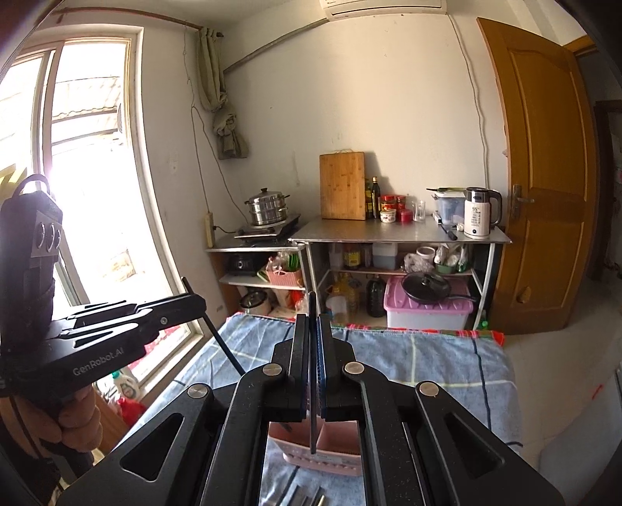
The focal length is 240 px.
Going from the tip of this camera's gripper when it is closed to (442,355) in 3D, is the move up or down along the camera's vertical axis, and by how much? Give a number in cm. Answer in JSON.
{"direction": "down", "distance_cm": 17.7}

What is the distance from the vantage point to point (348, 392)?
2.77 inches

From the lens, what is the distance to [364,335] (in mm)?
574

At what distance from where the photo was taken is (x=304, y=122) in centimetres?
145.2

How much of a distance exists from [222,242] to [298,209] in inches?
23.61

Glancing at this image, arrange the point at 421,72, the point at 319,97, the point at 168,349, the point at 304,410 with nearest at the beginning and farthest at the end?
the point at 304,410 < the point at 421,72 < the point at 319,97 < the point at 168,349

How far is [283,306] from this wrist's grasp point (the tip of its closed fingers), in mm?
1717

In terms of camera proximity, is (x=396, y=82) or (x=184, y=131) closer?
(x=396, y=82)

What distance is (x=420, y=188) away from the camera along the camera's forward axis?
1.364m

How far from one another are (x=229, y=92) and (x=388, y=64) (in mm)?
1215

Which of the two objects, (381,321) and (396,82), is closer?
(396,82)

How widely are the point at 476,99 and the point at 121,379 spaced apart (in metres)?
2.674

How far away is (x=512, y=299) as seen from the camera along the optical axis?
41.87 inches

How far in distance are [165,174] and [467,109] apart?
6.293ft

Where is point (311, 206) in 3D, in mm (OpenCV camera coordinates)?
(12, -397, 1691)

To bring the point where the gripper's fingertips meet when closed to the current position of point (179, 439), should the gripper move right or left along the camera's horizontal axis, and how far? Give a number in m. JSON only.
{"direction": "left", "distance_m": 0.036}

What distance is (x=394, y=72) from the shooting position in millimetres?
1096

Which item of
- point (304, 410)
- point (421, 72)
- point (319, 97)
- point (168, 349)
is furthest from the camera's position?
point (168, 349)

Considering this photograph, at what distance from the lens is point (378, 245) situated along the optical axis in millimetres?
1494

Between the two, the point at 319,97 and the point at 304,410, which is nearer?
the point at 304,410

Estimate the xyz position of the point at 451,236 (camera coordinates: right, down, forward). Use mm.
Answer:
(693, -120, 1019)

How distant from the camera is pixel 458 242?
96.3cm

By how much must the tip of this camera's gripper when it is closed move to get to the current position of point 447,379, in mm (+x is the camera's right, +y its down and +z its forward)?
(286, 208, 264)

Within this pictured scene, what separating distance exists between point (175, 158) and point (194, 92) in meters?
0.542

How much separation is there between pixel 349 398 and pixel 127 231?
375.8 centimetres

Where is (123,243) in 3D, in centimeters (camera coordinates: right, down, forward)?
(-313.5, -30.9, 314.0)

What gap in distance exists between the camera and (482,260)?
1.181 meters
